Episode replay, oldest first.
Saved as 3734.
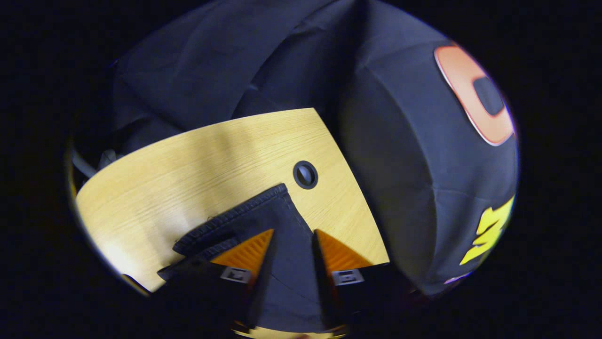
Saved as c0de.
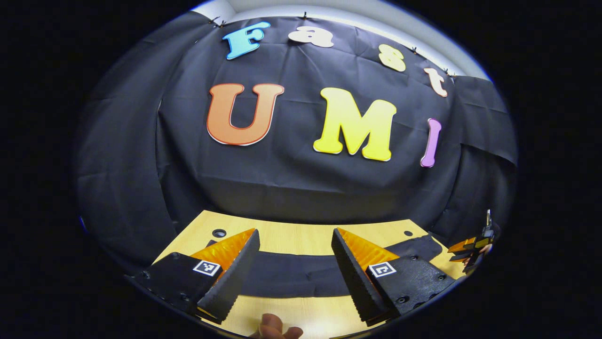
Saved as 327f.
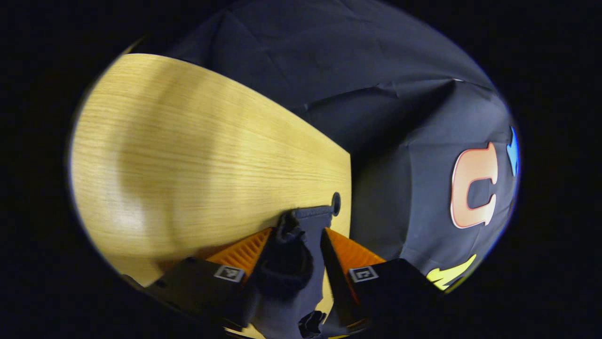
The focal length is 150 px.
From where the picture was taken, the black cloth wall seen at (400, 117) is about 14.1 in away.
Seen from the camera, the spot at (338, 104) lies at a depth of 18.5 in.
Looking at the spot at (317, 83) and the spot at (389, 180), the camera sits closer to the spot at (389, 180).
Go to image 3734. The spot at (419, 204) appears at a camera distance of 10.5 in.
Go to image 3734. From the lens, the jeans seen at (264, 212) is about 7.1 in away.
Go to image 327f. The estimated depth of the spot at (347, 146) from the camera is 18.3 in.
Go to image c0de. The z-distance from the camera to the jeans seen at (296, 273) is 12.9 in.
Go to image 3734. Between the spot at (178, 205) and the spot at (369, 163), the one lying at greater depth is the spot at (369, 163).
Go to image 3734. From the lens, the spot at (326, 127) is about 13.1 in away.
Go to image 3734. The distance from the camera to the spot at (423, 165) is 9.1 in.
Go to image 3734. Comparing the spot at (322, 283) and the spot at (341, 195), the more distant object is the spot at (341, 195).
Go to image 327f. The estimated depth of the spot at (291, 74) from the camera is 16.3 in.
